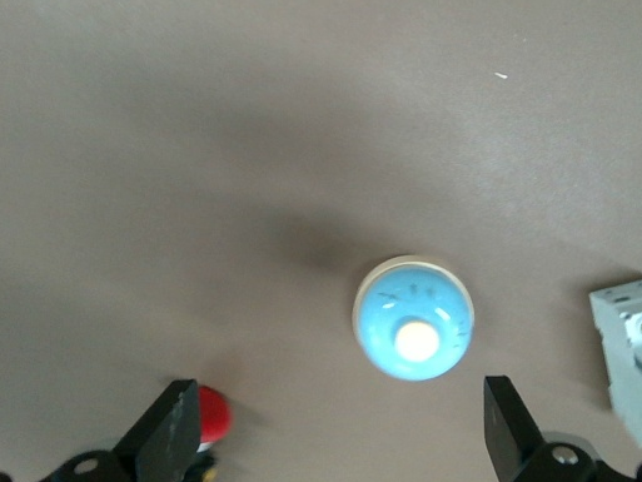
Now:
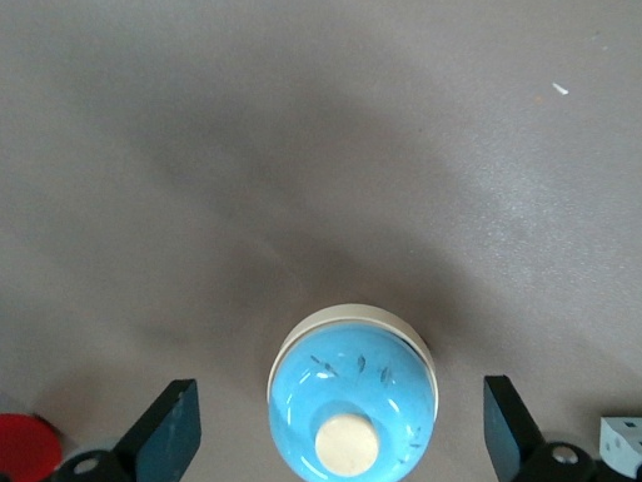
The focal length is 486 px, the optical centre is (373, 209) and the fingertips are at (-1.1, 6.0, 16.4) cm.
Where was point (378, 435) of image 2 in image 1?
[436, 330]
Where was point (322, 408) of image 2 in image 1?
[395, 323]
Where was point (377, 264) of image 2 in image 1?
[406, 224]
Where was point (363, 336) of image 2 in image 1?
[410, 273]
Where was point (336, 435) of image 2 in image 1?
[408, 335]
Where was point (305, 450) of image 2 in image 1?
[391, 352]
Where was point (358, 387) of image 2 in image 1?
[415, 303]
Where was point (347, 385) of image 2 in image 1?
[408, 304]
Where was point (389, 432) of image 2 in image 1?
[443, 328]
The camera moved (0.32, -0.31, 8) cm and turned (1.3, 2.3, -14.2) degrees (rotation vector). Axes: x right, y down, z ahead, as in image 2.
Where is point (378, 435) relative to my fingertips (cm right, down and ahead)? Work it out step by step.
In image 1: (436, 330)
Lens distortion: small
Corrected for the turn = (436, 330) rotated by (-1.3, -2.3, 14.2) degrees = (384, 351)
Parallax in y = 351 − 435 = -84 px
Pixels from centre = 351 − 209 = 142 px
Depth = (focal length × move down − pixels from centre × move ahead) ÷ parallax = (486 × (-0.31) − 142 × 8) ÷ (-84) = (-150.66 − 1136) ÷ (-84) = -1286.66 ÷ (-84) = 15.3 cm
Right of the camera = (x − centre x) × depth ÷ focal length = (378 − 373) × 15.3 ÷ 486 = 0.2 cm
Down from the camera = (y − centre y) × depth ÷ focal length = (435 − 209) × 15.3 ÷ 486 = 7.1 cm
Offset = (right, down, depth) − fingertips = (0.2, 7.1, 15.3) − (-1.1, 6.0, 16.4) = (1.3, 1.1, -1.1) cm
Would the fingertips close on that exact spot? maybe
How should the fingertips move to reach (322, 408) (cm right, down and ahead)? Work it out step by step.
In image 1: (395, 323)
Lens distortion: small
Corrected for the turn = (395, 323) rotated by (-1.3, -2.3, 14.2) degrees = (346, 334)
Parallax in y = 334 − 408 = -74 px
Pixels from centre = 334 − 209 = 125 px
Depth = (focal length × move down − pixels from centre × move ahead) ÷ parallax = (486 × (-0.31) − 125 × 8) ÷ (-74) = (-150.66 − 1000) ÷ (-74) = -1150.66 ÷ (-74) = 15.5 cm
Right of the camera = (x − centre x) × depth ÷ focal length = (322 − 373) × 15.5 ÷ 486 = -1.6 cm
Down from the camera = (y − centre y) × depth ÷ focal length = (408 − 209) × 15.5 ÷ 486 = 6.3 cm
Offset = (right, down, depth) − fingertips = (-1.6, 6.3, 15.5) − (-1.1, 6.0, 16.4) = (-0.5, 0.3, -0.9) cm
Would the fingertips close on that exact spot? yes
